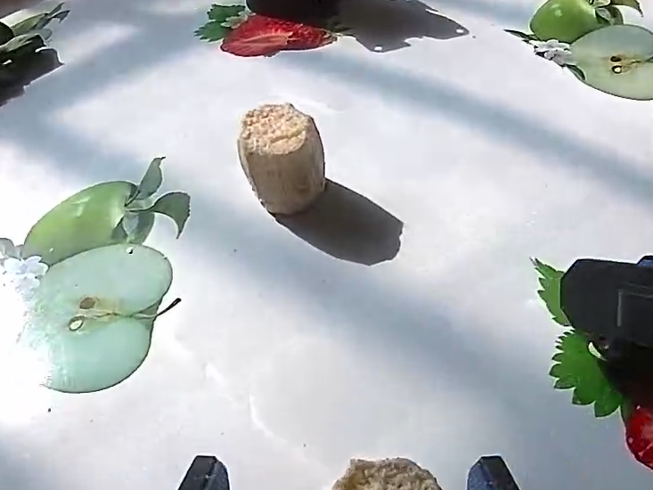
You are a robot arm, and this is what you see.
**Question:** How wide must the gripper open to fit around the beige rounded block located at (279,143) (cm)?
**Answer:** It measures about 2.5 centimeters.

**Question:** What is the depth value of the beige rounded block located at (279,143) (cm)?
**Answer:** It's about 15.7 centimeters away.

